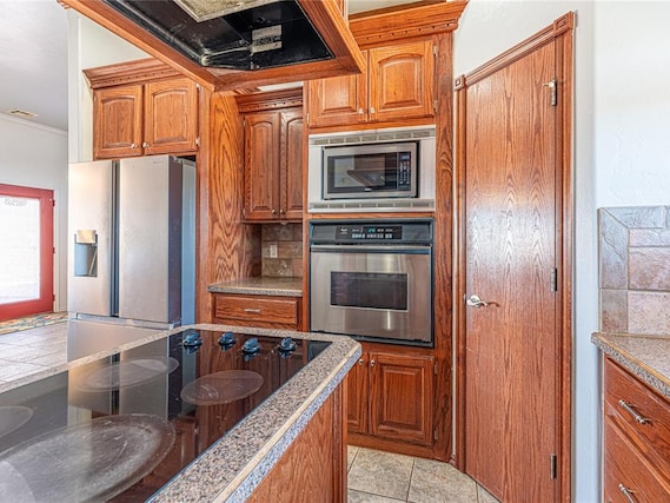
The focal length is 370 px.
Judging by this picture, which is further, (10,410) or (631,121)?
(631,121)

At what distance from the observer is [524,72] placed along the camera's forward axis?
1596mm

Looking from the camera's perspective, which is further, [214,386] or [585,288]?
[585,288]

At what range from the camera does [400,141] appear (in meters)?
2.13

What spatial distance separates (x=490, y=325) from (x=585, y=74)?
1119 mm

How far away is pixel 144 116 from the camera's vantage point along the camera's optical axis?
2.70m

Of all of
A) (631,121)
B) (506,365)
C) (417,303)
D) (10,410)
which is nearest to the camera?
(10,410)

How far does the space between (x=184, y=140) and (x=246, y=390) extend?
7.30 ft

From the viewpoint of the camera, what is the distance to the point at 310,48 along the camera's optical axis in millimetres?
1031

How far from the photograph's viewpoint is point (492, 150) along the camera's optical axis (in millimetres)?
1774

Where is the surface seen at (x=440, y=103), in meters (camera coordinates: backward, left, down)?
(-2.06, -0.59, -0.83)

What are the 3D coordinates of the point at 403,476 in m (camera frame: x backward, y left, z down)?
(-1.96, -0.36, 1.20)

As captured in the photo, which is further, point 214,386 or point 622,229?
point 622,229

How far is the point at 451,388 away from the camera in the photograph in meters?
2.04

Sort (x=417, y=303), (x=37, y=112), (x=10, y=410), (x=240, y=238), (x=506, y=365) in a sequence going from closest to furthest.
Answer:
(x=10, y=410)
(x=506, y=365)
(x=417, y=303)
(x=240, y=238)
(x=37, y=112)

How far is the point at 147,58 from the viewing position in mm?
2719

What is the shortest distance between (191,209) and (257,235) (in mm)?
628

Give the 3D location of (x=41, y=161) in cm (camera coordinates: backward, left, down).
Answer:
(-563, 442, -135)

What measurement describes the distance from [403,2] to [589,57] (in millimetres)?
1376

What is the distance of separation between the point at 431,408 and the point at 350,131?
1679mm

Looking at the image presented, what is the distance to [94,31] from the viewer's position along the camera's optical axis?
2.90 metres

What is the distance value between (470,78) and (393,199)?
0.74m

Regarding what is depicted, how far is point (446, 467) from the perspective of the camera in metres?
2.03
